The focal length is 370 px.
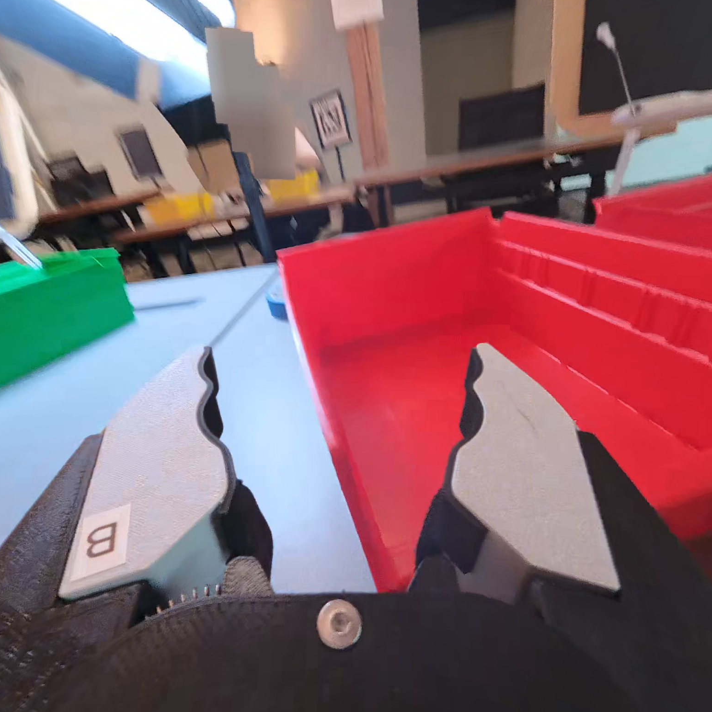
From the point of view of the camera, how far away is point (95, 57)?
586 millimetres

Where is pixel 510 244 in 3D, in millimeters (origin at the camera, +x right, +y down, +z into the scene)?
(137, -99, 344)

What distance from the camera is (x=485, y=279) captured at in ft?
1.278

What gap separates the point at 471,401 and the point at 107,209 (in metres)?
2.450

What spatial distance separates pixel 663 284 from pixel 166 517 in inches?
10.49

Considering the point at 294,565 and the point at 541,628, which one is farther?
the point at 294,565

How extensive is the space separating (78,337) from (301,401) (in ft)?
1.221

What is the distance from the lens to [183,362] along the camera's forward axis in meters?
0.109

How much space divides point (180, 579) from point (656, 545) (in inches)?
3.18

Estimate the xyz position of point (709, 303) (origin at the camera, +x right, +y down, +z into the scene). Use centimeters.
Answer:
(17.8, -2.6, 19.5)

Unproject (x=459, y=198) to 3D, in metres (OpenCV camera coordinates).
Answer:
(0.572, -0.875, 2.147)

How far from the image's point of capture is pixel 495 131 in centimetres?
219.5

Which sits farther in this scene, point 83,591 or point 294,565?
point 294,565

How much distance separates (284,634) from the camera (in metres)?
0.047

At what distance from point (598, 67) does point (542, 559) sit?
1.803 ft

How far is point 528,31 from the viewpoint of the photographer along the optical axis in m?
4.579

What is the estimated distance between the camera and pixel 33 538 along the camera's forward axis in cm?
6.1

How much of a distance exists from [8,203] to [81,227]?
1.630 metres

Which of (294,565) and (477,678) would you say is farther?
(294,565)

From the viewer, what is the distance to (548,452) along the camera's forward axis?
0.266 ft

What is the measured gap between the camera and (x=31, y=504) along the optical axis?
0.800 feet
